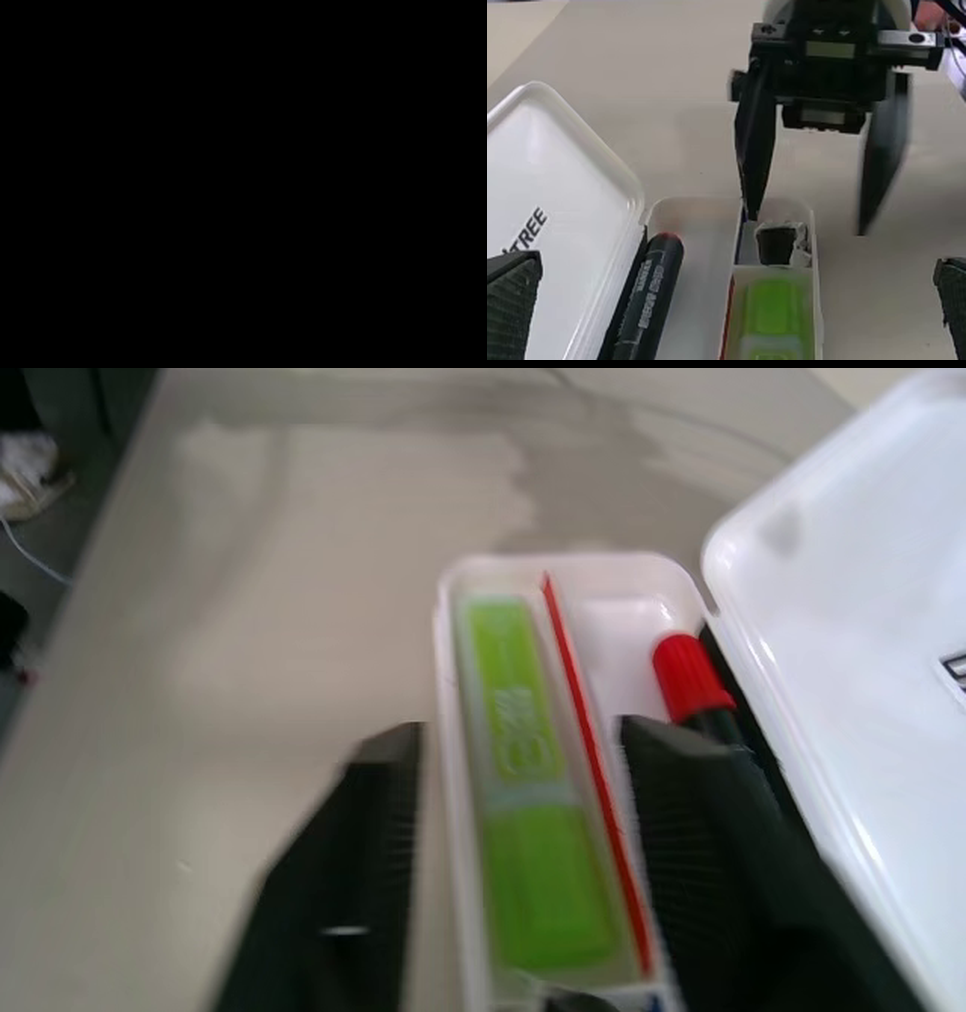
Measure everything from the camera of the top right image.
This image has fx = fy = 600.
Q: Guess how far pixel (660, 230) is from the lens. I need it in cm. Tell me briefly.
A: The camera depth at pixel (660, 230) is 30.3 cm.
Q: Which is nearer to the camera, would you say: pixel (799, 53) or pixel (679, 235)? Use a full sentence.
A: Between pixel (799, 53) and pixel (679, 235), the lens is nearest to pixel (799, 53).
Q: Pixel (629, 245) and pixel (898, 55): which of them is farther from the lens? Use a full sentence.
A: Of pixel (629, 245) and pixel (898, 55), the one sitting further away is pixel (629, 245).
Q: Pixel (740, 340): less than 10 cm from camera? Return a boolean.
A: false
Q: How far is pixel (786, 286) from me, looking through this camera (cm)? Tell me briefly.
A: The distance between the lens and pixel (786, 286) is 26.2 cm.
